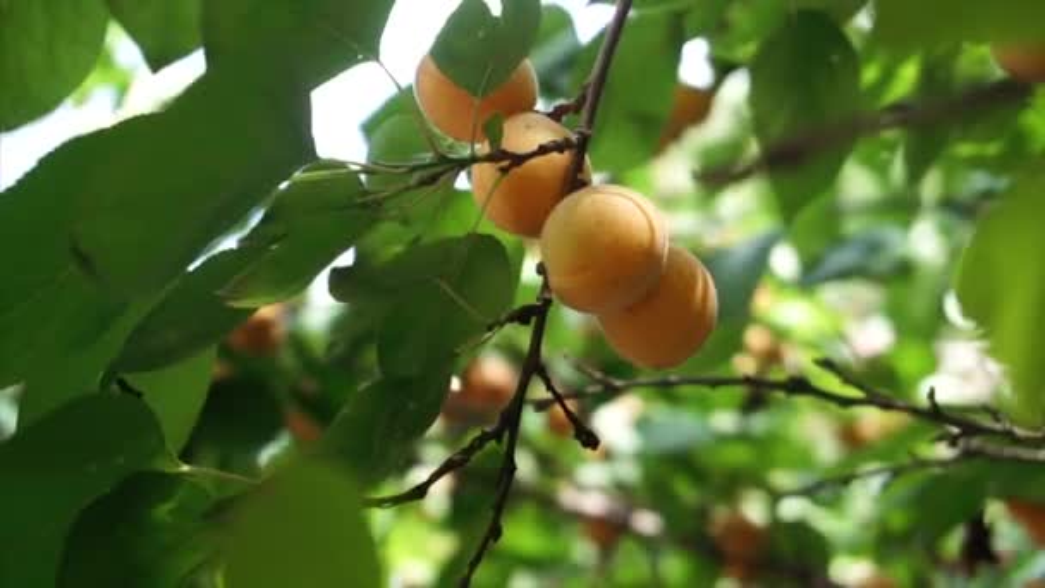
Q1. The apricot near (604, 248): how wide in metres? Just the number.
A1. 0.039

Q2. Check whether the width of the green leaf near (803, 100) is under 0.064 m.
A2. Yes.

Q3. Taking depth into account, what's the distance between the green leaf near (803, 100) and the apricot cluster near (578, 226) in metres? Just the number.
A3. 0.227

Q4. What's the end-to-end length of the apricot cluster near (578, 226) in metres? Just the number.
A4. 0.121

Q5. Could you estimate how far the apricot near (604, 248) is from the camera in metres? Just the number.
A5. 0.661

